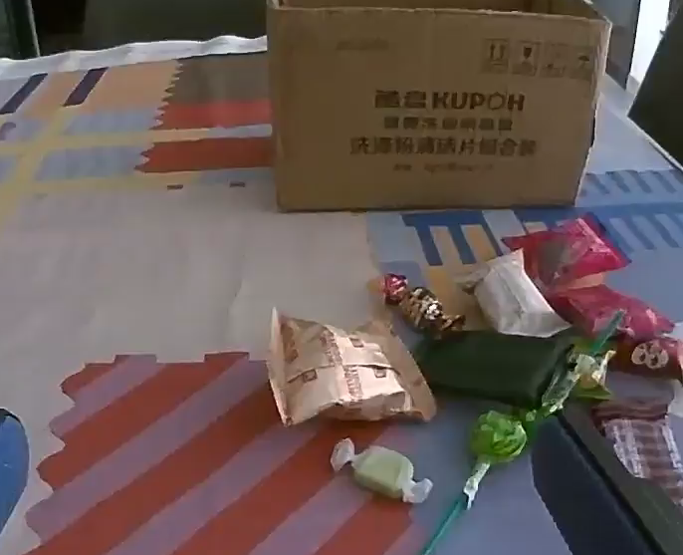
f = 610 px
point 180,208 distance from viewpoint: 44 cm
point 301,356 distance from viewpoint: 28 cm
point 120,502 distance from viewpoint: 25 cm
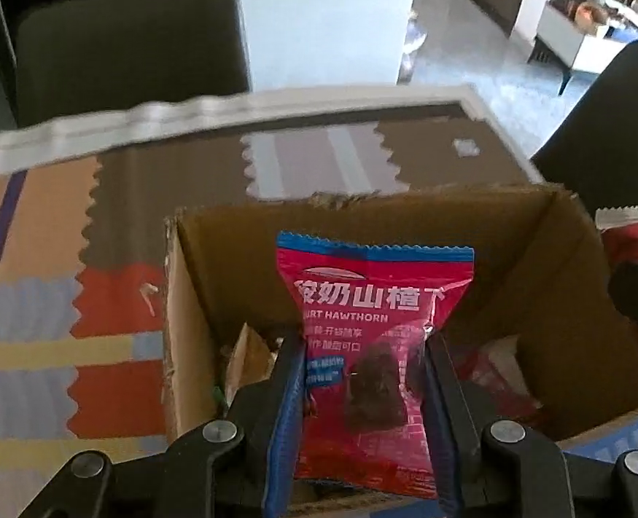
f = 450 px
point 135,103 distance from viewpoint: 59 cm
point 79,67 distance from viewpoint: 55 cm
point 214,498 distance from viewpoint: 6 cm
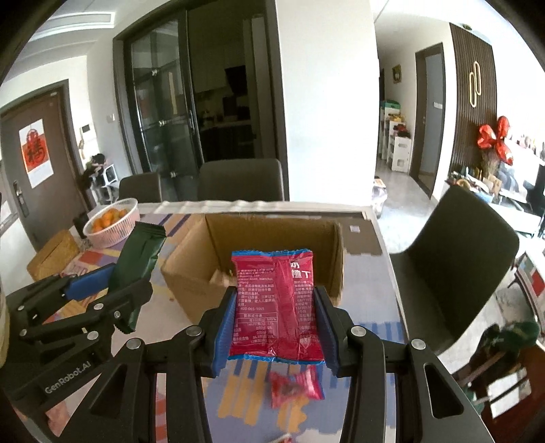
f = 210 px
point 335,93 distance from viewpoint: 102 cm
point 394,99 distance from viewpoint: 291 cm
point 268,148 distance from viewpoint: 151 cm
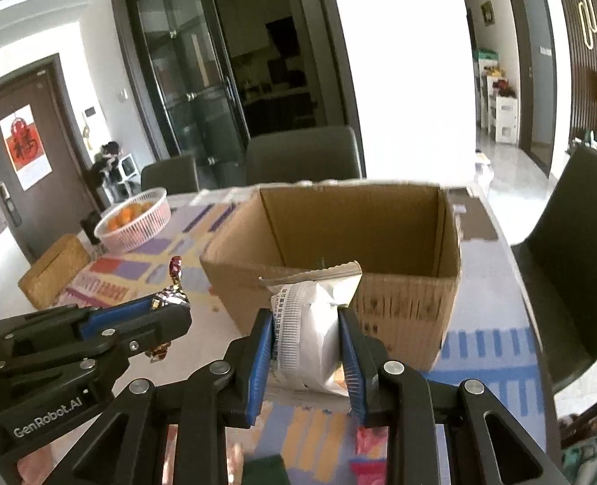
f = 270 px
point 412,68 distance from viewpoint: 100 cm
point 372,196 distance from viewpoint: 30 cm
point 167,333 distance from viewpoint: 12 cm
